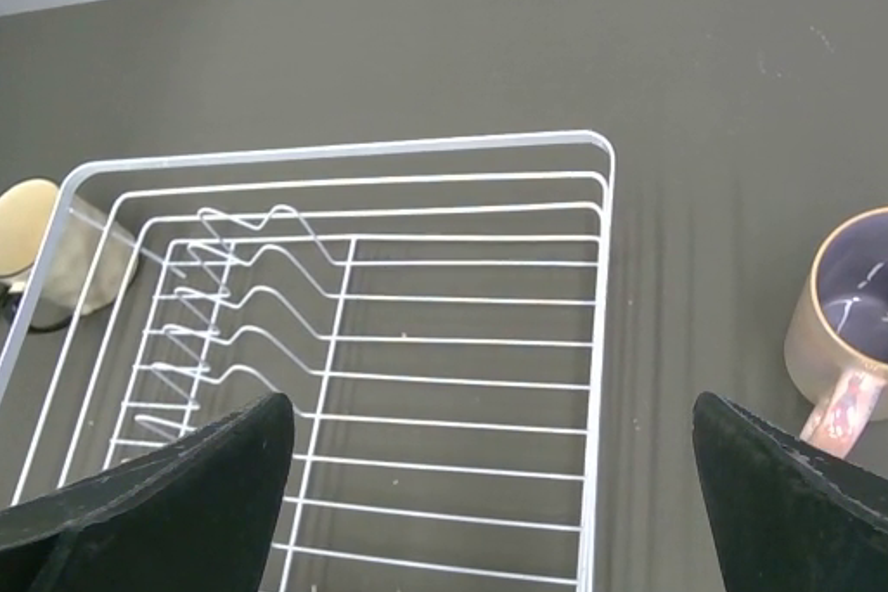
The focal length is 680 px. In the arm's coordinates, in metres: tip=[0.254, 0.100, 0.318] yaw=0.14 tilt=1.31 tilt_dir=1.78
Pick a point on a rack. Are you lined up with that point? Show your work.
Rack: pixel (392, 284)
Going straight down, the gripper lands at: (621, 545)
Gap right in the image ≈ -0.160 m
Gap up in the image ≈ 0.193 m
Image right, in the arm's axes = (cos(yaw), sin(yaw)) = (cos(0.14), sin(0.14)) = (0.990, 0.140)
Image up, in the arm's axes = (-sin(yaw), cos(yaw)) = (-0.140, 0.990)
Move = gap right × image right + gap up × image up = -0.160 × (0.990, 0.140) + 0.193 × (-0.140, 0.990) = (-0.185, 0.169) m
Goal = tip + move = (0.254, 0.100) + (-0.185, 0.169) = (0.069, 0.269) m
Distance to move = √((-0.185)² + 0.169²) = 0.251 m
Lined up (within 0.02 m)? 0.251 ≥ 0.02, so no
